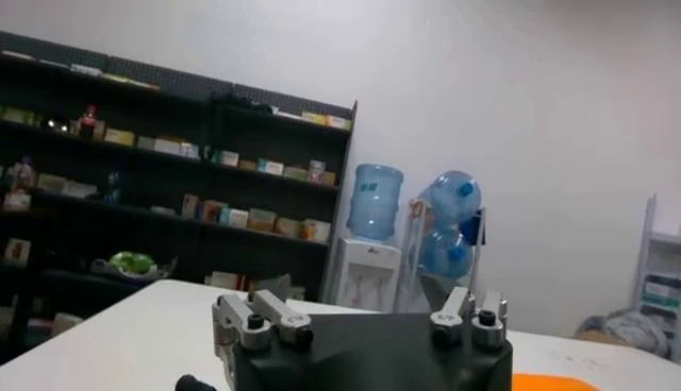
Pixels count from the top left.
**More than 200 centimetres between the camera and the spot at pixel (x=580, y=217)? Yes or no?**
Yes

**More than 300 centimetres between the camera and the spot at pixel (x=145, y=284)? Yes or no?**
No

**More than 600 centimetres between the camera and the spot at pixel (x=452, y=30)? Yes or no?**
No

